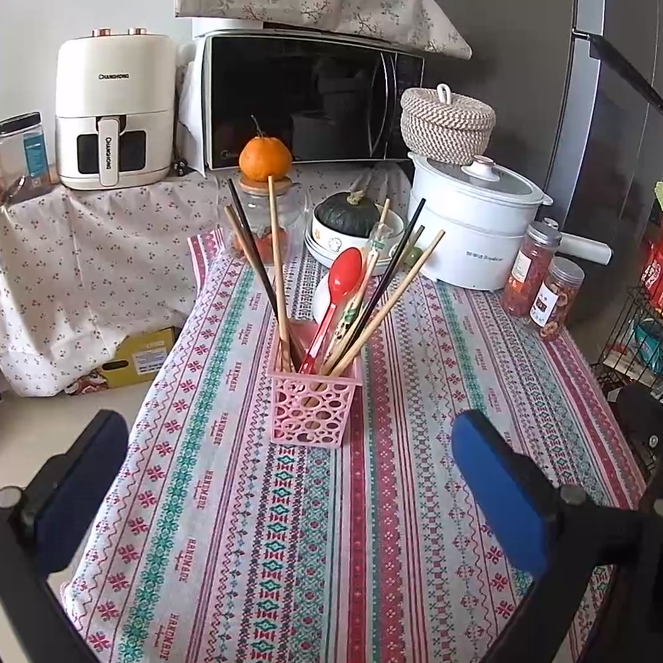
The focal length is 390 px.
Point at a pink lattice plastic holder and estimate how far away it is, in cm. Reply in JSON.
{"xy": [310, 406], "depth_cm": 32.1}
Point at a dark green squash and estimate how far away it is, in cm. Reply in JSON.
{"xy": [349, 213], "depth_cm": 56.6}
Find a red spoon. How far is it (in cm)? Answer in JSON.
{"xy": [345, 273], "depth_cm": 32.4}
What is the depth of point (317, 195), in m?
0.789
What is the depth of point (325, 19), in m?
0.525
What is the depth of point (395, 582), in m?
0.240
